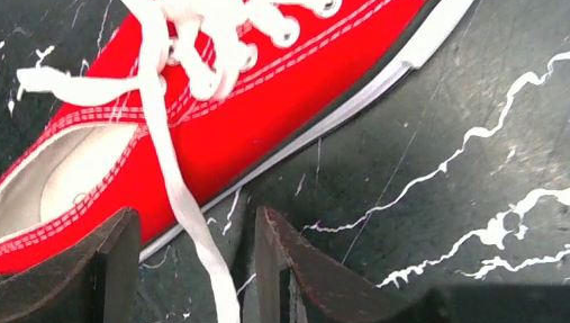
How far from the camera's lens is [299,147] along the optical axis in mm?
195

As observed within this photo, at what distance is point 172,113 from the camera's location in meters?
0.163

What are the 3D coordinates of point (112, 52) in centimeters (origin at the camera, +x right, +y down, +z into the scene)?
(-6.4, -4.1, 17.5)

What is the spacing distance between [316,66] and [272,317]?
0.083 m

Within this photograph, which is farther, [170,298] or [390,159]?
[170,298]

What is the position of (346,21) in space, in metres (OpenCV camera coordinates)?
(0.019, -0.044, 0.156)

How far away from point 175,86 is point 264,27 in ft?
0.116

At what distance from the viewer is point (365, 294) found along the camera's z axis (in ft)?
0.269

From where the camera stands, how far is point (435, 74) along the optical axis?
0.623 feet

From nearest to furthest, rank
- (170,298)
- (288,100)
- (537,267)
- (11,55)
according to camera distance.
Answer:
(288,100), (537,267), (170,298), (11,55)

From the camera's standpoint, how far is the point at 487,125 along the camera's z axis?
186mm

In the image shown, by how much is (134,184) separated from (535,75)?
0.146m

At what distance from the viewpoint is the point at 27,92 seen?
0.246 meters

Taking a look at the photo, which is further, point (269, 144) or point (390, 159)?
point (390, 159)

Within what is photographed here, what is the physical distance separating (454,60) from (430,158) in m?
0.037

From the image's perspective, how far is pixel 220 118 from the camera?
16.3 centimetres

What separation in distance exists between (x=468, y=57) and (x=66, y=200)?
0.159 m

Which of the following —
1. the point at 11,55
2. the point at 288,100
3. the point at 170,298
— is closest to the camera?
the point at 288,100

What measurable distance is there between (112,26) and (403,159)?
0.486ft

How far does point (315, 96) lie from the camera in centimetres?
16.5

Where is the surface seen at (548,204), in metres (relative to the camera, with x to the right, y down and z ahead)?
(0.090, 0.015, 0.181)

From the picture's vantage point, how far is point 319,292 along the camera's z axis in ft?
0.267
